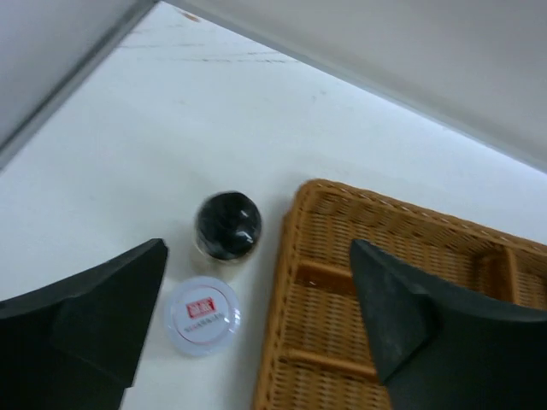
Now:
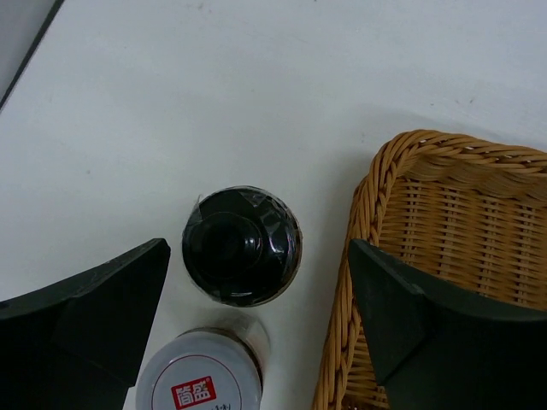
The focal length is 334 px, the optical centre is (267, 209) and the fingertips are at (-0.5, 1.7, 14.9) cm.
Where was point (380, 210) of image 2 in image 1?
[299, 229]
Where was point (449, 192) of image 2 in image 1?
[337, 221]
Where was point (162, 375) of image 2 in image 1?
[180, 298]
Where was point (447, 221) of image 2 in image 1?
[338, 238]
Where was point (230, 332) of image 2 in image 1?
[219, 278]
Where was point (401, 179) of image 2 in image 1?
[309, 212]
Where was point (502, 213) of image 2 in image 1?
[367, 234]
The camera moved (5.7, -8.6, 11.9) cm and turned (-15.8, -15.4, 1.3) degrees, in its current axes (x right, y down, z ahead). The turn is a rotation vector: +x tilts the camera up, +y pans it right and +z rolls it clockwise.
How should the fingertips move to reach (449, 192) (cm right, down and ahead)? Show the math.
In image 1: (337, 221)
Lens distortion: small
With the camera's turn undone = (337, 221) rotated by (15.8, 15.4, -1.3) degrees = (443, 120)
Disparity in y = 120 - 192 = -72 px
Pixels from centre = 120 - 209 = -89 px
Depth = (focal length · move down - pixels from centre · move ahead) / disparity = (334 · (-8.6) - (-89) · 11.9) / (-72) = (-2872.4 - (-1059.1)) / (-72) = -1813.3 / (-72) = 25.2 cm
Right of the camera = (x - centre x) · depth / focal length = (449 - 267) · 25.2 / 334 = 13.7 cm
Down from the camera = (y - centre y) · depth / focal length = (192 - 209) · 25.2 / 334 = -1.3 cm
Offset = (right, down, depth) - fingertips = (13.7, -1.3, 25.2) - (-0.5, 1.7, 14.9) = (14.2, -3.0, 10.3) cm
Between the fingers? no
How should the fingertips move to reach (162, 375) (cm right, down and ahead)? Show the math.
In image 1: (180, 298)
Lens distortion: small
With the camera's turn undone = (180, 298) rotated by (15.8, 15.4, -1.3) degrees = (274, 203)
Disparity in y = 203 - 375 = -172 px
Pixels from centre = 203 - 209 = -6 px
Depth = (focal length · move down - pixels from centre · move ahead) / disparity = (334 · (-8.6) - (-6) · 11.9) / (-172) = (-2872.4 - (-71.4)) / (-172) = -2801 / (-172) = 16.3 cm
Right of the camera = (x - centre x) · depth / focal length = (162 - 267) · 16.3 / 334 = -5.1 cm
Down from the camera = (y - centre y) · depth / focal length = (375 - 209) · 16.3 / 334 = 8.1 cm
Offset = (right, down, depth) - fingertips = (-5.1, 8.1, 16.3) - (-0.5, 1.7, 14.9) = (-4.6, 6.4, 1.4) cm
Between the fingers? no
